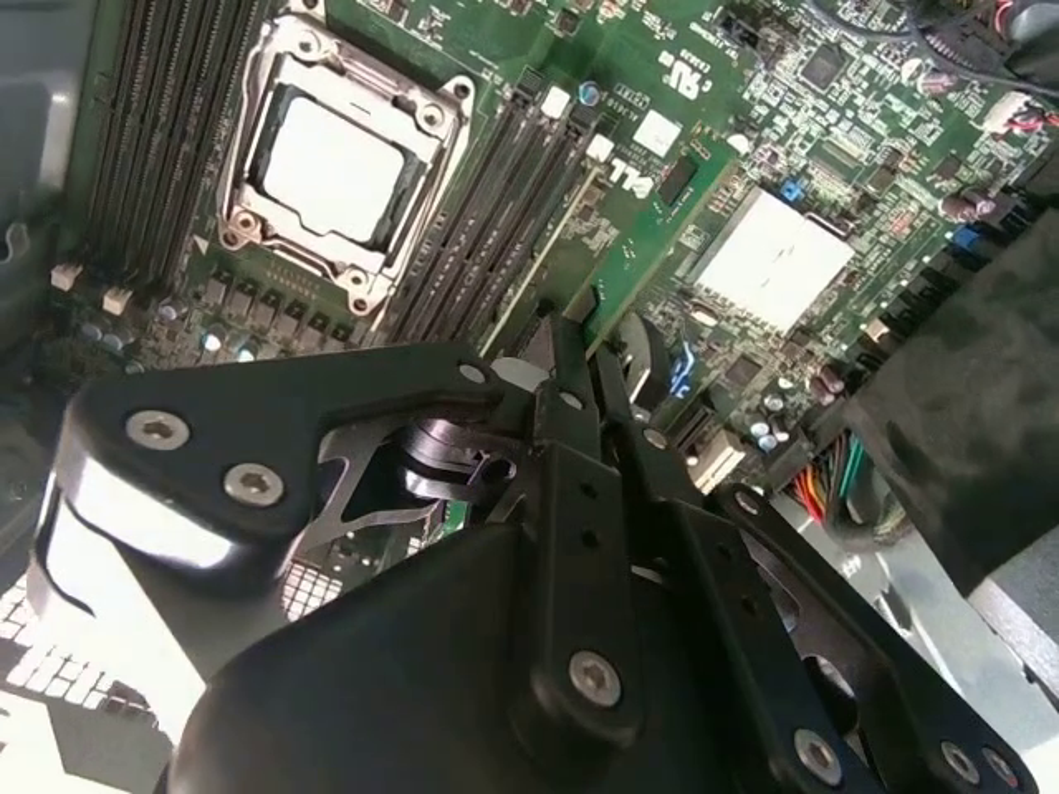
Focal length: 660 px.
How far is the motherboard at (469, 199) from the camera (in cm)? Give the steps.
Real size ≈ 32.9 cm
Endpoints: (76, 139), (935, 272)
Size in the image = sqrt((935 - 76)^2 + (272 - 139)^2) = 869 px
Depth = focal length * real size / size in the image = 660 * 32.9 / 869 = 25.0 cm
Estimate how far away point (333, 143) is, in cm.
23.1
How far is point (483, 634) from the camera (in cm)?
7.3
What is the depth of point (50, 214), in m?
0.254
